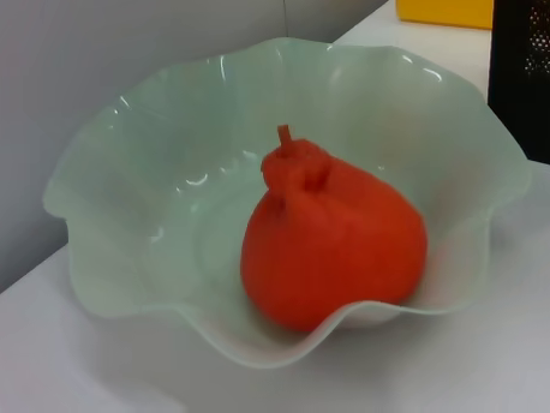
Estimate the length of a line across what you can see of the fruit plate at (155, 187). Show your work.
True size ≈ 19.9 cm
Opposite edges: (70, 266), (504, 127)
Size in the image = √((504 - 70)² + (266 - 127)²) = 456 px
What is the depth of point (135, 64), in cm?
43.7
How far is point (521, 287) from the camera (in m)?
0.33
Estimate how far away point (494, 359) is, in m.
0.30
